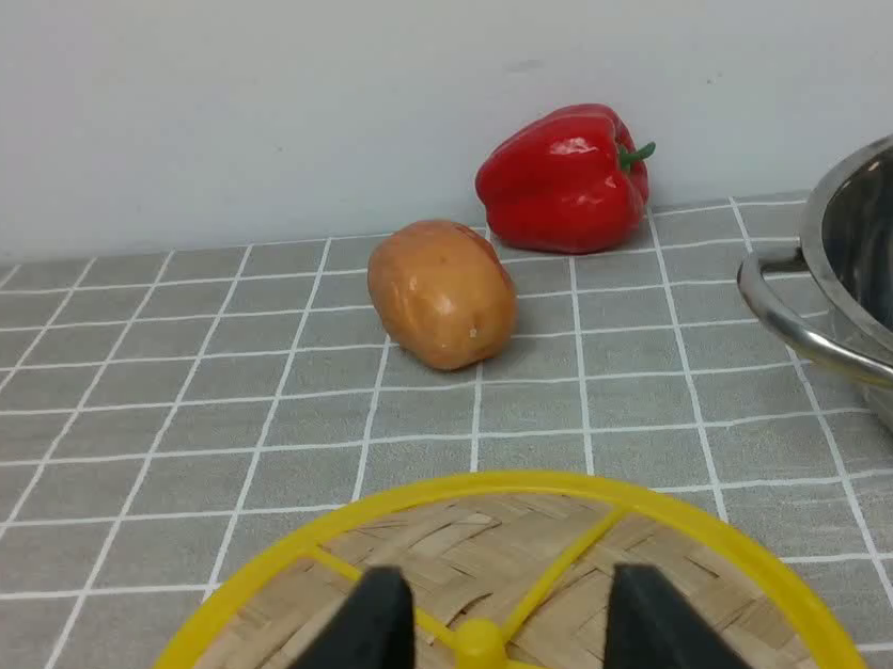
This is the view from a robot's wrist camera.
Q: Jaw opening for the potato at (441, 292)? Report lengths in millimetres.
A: 60 mm wide.
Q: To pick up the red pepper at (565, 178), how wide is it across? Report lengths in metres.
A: About 0.093 m, judging by the image.
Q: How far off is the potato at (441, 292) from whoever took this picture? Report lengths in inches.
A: I'd say 16.4 in.
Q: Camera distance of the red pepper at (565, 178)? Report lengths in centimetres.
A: I'd estimate 49.2 cm.
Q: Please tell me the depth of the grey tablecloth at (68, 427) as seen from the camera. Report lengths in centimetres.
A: It's 44.3 cm away.
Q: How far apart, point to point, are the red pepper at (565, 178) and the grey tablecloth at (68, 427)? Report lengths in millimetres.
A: About 267 mm, straight-line.
